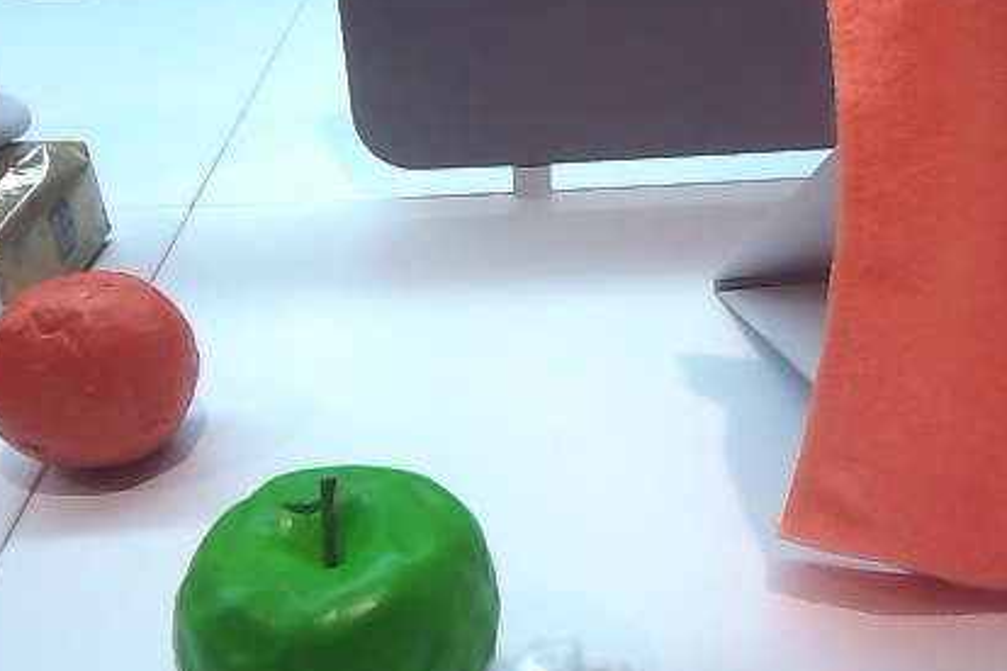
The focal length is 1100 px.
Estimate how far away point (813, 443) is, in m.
0.307
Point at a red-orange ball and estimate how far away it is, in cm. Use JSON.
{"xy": [91, 361], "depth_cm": 37.5}
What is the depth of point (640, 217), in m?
0.621
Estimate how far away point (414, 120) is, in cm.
62.7
